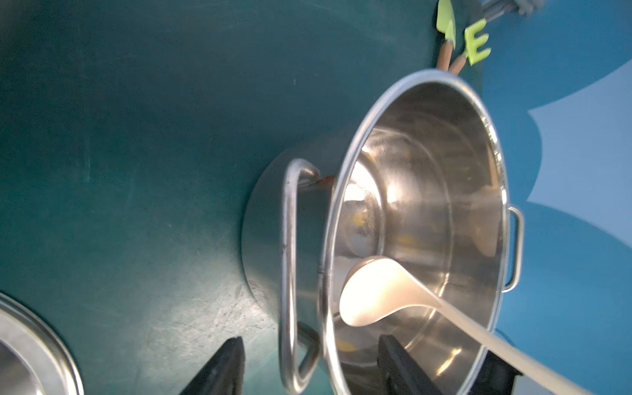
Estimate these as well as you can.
Am I closer to the handle at (293, 180) or to the spoon?
=> the handle
